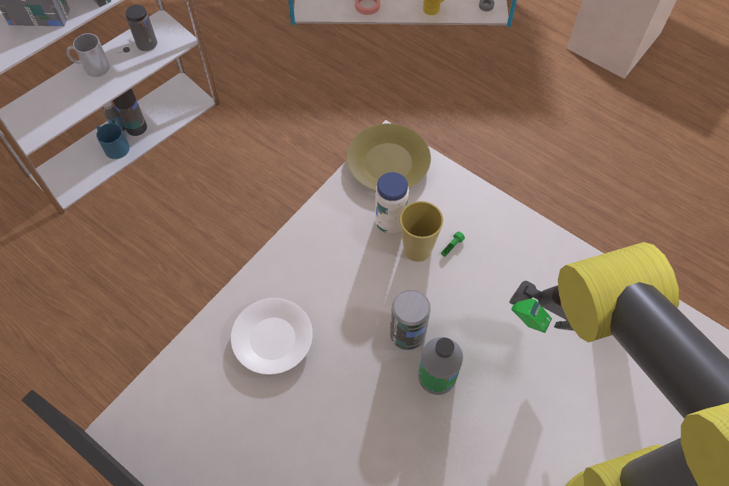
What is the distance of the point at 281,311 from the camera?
1.352m

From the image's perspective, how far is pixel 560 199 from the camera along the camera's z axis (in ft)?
8.318

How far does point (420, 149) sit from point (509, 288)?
13.76 inches

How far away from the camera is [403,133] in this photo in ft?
5.064

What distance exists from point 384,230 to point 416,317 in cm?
26.1

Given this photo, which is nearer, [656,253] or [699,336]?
[699,336]

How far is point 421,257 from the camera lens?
1396mm

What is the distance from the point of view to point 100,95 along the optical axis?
2347 millimetres

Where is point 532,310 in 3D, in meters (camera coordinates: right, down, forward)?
(0.277, 0.112, 1.204)

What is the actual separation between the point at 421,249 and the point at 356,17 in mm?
1841

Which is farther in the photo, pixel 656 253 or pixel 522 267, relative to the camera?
pixel 522 267

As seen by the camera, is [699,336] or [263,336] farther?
[263,336]

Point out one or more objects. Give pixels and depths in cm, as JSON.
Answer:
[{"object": "can", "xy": [409, 319], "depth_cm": 122.3}, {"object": "cup", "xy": [421, 225], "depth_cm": 140.4}]

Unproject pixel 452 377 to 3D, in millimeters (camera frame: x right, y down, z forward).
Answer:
(146, 224, 1217)

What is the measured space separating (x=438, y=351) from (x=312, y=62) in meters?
1.914

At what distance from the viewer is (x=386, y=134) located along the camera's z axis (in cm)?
154.8

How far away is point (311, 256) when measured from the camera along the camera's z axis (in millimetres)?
1420

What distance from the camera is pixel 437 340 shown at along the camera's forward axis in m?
1.211
